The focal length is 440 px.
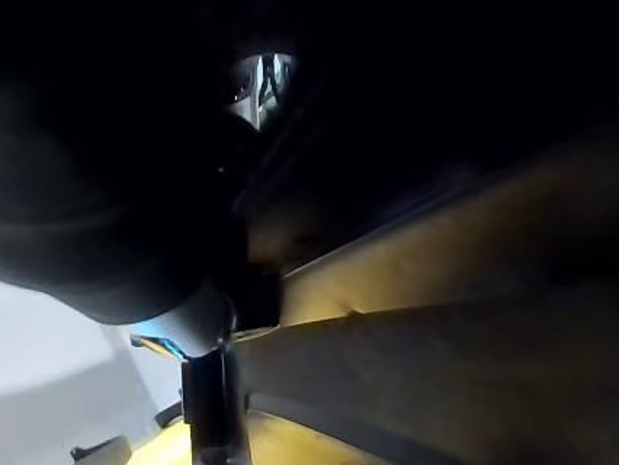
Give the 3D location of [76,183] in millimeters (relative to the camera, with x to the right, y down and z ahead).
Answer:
(-36, -8, 68)

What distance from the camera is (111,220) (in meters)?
0.076

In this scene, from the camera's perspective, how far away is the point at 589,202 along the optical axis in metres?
0.106

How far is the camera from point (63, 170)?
0.071 meters

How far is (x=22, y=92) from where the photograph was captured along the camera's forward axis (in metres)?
0.077

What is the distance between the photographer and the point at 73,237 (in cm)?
7.3

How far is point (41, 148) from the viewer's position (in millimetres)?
79

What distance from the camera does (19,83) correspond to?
0.249 feet

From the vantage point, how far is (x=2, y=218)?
69mm

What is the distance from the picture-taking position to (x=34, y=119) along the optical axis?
0.262 feet

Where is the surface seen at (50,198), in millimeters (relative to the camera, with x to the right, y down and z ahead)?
(-41, -5, 68)

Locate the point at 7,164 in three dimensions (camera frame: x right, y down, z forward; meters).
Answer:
(-0.052, -0.012, 0.075)
